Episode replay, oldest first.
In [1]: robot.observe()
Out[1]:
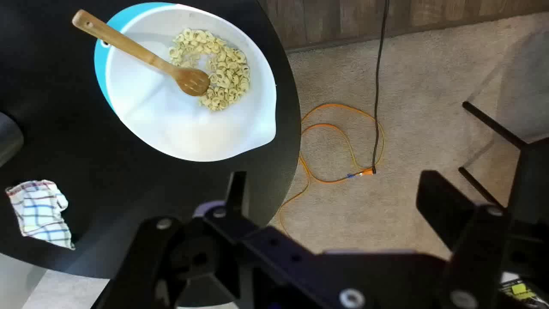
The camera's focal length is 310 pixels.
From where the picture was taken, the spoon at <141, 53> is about 0.53 m away.
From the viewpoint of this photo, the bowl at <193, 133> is 0.66 m away.
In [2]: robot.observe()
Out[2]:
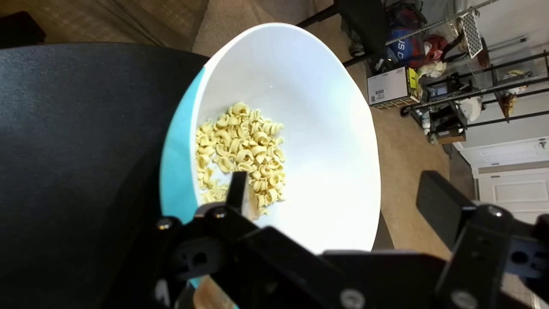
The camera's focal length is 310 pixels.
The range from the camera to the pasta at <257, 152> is 0.43 m.
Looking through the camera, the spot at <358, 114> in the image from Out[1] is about 1.59 m away.
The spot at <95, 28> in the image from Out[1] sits 0.45 m from the camera.
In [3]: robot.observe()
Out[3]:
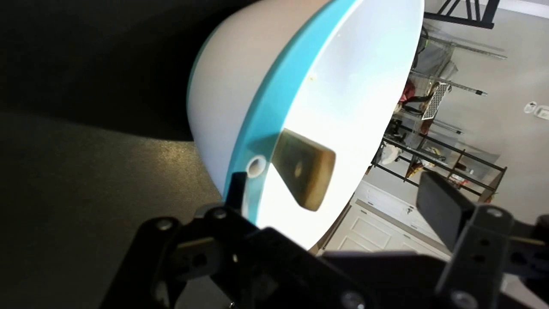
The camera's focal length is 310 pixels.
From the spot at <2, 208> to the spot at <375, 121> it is 0.39 m.
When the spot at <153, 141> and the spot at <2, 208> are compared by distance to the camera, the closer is the spot at <2, 208>.
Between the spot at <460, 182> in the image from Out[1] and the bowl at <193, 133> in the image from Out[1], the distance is 1.72 m.
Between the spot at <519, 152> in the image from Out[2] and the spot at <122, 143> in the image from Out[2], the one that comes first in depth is the spot at <122, 143> in the image from Out[2].
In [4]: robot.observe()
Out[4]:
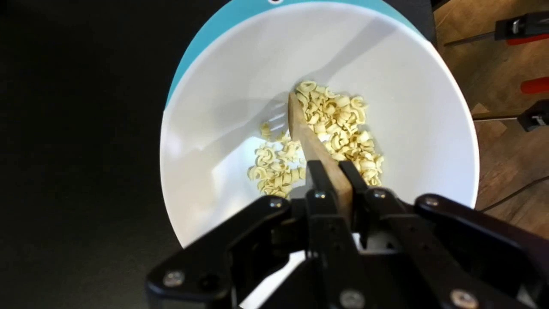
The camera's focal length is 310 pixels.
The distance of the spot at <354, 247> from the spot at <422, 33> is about 0.42 m.
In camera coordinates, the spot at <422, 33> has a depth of 0.42 m.
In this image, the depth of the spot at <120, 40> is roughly 0.42 m.
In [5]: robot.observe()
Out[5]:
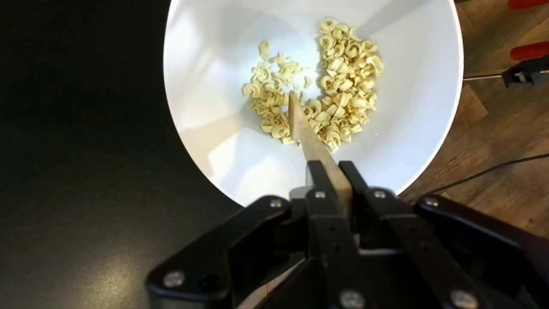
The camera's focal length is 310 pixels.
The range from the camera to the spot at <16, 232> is 0.48 m.
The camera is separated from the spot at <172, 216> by 0.49 m.
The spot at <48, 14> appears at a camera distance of 0.42 m.
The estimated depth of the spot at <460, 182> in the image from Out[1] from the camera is 1.84 m.
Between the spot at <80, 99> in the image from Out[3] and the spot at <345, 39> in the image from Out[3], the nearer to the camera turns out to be the spot at <80, 99> in the image from Out[3].
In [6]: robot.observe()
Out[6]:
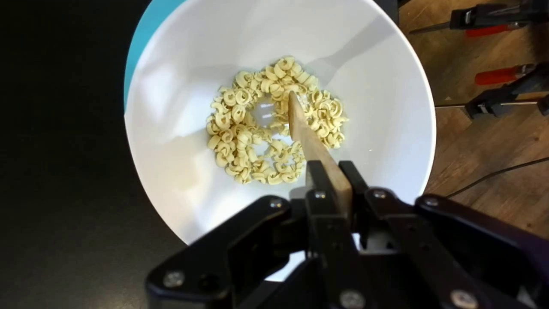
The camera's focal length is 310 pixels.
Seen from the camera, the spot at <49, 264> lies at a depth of 0.46 m.
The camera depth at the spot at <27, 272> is 0.46 m.
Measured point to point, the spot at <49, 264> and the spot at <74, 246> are 0.05 m apart.
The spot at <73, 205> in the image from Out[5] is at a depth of 0.48 m.
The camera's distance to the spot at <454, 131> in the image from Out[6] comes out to 1.28 m.
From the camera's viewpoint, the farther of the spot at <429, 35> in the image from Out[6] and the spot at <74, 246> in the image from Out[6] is the spot at <429, 35> in the image from Out[6].
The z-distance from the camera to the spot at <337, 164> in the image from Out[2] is 0.44 m.
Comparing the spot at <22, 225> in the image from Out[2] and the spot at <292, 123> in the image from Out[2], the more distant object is the spot at <292, 123> in the image from Out[2].
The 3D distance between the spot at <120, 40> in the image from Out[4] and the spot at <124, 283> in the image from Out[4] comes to 0.34 m.
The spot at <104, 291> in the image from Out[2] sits 0.31 m from the camera.
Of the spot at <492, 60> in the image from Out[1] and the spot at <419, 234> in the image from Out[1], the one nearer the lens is the spot at <492, 60> in the image from Out[1].
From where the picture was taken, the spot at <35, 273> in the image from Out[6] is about 0.46 m away.
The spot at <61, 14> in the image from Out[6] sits 0.41 m from the camera.
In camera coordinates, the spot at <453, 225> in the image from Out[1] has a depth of 0.13 m.
